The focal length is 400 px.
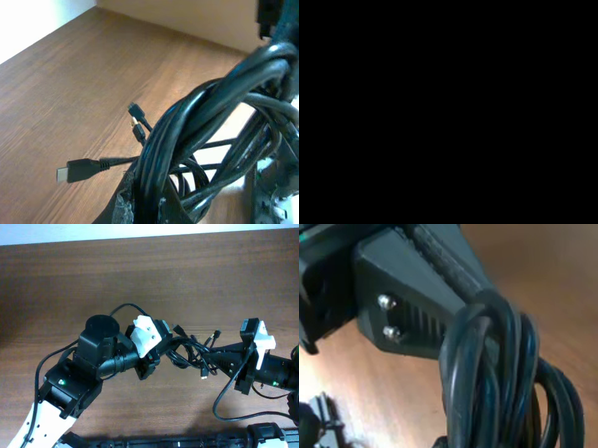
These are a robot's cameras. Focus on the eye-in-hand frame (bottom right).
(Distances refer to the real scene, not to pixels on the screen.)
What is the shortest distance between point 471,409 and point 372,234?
10.6 centimetres

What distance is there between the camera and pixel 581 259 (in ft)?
2.414

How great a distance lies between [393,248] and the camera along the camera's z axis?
0.545 ft

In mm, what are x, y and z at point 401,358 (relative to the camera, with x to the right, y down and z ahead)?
(-80, 39, 716)

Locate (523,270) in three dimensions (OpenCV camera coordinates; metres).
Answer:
(0.150, -0.131, 0.779)

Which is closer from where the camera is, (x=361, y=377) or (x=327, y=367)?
(x=361, y=377)

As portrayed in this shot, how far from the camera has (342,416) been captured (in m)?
0.664

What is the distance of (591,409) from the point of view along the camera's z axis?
0.496 metres

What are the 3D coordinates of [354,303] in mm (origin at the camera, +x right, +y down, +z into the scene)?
(-43, -15, 189)

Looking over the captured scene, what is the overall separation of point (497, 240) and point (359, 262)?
78.1 centimetres

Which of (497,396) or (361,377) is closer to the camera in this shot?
(497,396)

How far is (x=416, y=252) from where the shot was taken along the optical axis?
0.168 metres

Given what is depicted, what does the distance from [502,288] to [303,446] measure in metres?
0.454

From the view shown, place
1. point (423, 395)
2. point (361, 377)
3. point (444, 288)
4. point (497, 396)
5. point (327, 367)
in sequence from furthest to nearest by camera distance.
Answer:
point (327, 367)
point (361, 377)
point (423, 395)
point (444, 288)
point (497, 396)

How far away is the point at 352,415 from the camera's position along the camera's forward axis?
0.657m

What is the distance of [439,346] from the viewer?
0.183 m

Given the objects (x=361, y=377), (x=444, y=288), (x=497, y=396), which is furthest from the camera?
(x=361, y=377)

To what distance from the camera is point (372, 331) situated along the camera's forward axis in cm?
19.8

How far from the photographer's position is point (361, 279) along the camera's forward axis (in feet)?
0.569

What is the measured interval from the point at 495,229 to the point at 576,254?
25.9 cm

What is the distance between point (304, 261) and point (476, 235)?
842 millimetres

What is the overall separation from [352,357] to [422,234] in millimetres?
632

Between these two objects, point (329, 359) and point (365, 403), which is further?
point (329, 359)
